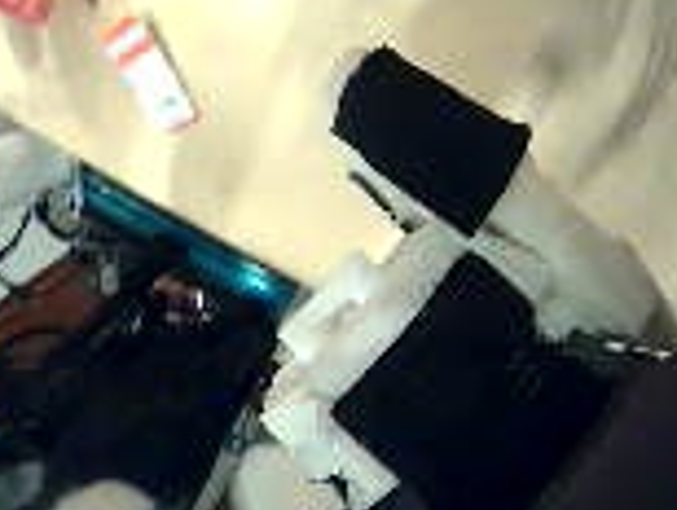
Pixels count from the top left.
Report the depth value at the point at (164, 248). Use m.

It's about 0.365 metres away.

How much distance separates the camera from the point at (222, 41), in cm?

Its depth is about 17.9 centimetres.

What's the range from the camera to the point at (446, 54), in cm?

Its depth is about 16.6 centimetres.

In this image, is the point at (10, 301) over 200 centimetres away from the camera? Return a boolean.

false

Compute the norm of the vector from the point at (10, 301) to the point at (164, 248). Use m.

roughly 1.505 metres

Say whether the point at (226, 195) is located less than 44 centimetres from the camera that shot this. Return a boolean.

true

